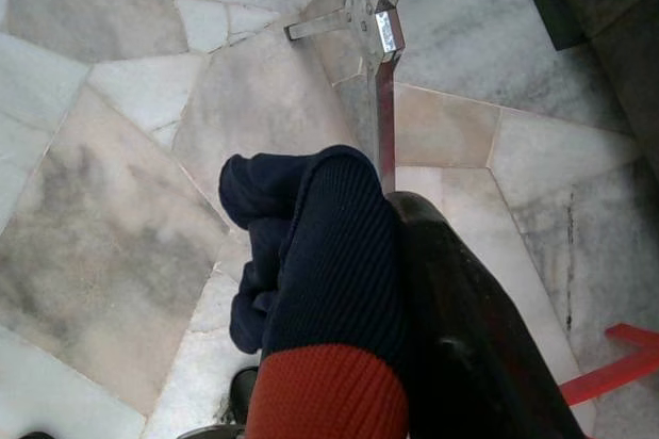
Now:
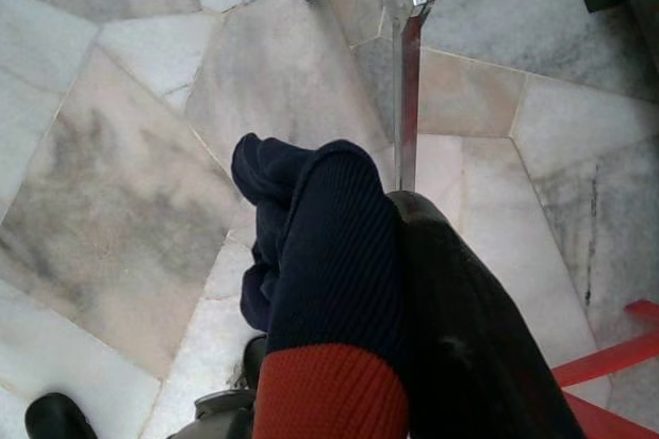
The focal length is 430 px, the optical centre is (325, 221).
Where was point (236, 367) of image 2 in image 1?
[223, 400]
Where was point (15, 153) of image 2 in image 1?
[3, 190]
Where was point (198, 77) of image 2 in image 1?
[185, 114]
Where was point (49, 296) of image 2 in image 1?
[34, 332]
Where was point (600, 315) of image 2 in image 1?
[582, 340]
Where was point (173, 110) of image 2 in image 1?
[160, 146]
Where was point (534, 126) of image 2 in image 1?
[510, 157]
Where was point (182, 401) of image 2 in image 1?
[168, 437]
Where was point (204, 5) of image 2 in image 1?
[191, 46]
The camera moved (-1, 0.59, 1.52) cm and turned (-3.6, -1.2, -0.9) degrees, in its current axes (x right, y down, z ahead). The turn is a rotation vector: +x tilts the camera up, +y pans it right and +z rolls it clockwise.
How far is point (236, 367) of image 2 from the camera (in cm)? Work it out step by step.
Match in image 1: (223, 400)
Lens distortion: small
Corrected for the turn = (223, 400) rotated by (3.6, 1.2, 0.9) degrees = (232, 367)
Shift in x = 232 - 236 = -4 px, too small to triangulate
Estimated depth ≈ 63.2 cm
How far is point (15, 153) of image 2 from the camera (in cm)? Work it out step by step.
Match in image 1: (3, 190)
Lens distortion: small
Corrected for the turn = (3, 190) rotated by (3.6, 1.2, 0.9) degrees = (15, 158)
Shift in y = 158 - 153 = 5 px, too small to triangulate
Estimated depth ≈ 64.4 cm
